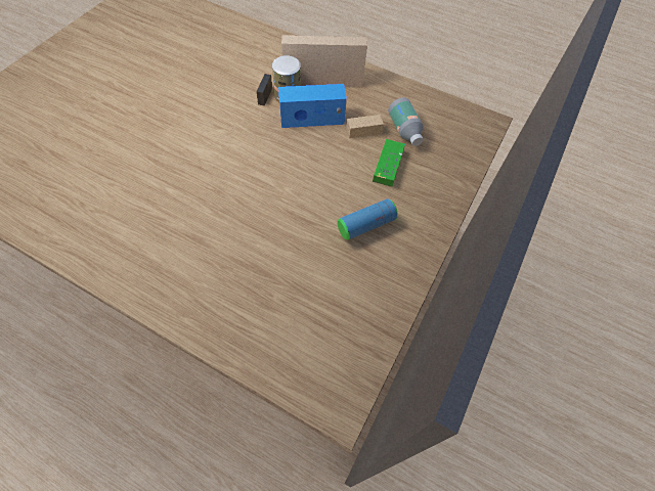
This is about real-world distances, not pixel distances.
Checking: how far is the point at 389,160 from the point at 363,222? about 21.6 cm
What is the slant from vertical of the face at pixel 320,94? about 89 degrees
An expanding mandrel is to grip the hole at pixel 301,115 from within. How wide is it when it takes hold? about 3.7 cm
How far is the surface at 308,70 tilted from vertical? about 0 degrees
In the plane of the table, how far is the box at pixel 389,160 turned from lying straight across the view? about 72 degrees
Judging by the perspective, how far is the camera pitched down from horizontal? about 60 degrees
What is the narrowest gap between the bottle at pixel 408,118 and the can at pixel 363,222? about 19.7 cm
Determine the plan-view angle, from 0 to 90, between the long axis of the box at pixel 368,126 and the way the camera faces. about 75 degrees
